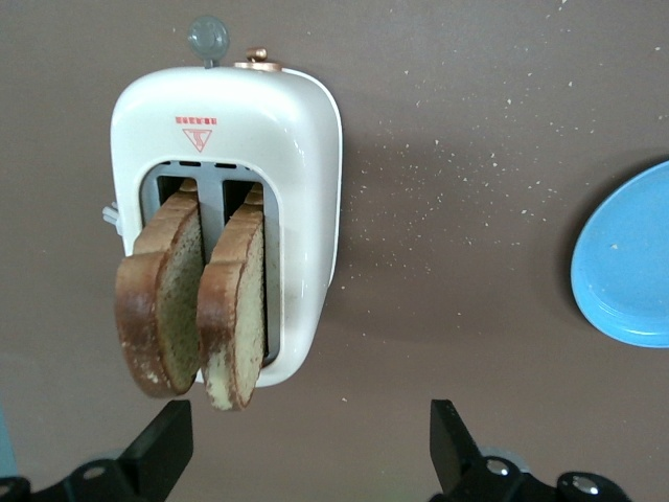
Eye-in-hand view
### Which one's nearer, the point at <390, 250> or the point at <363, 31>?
the point at <363, 31>

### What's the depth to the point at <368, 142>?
about 38.0 cm

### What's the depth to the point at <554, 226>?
about 39.5 cm

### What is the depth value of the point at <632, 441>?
about 49.2 cm

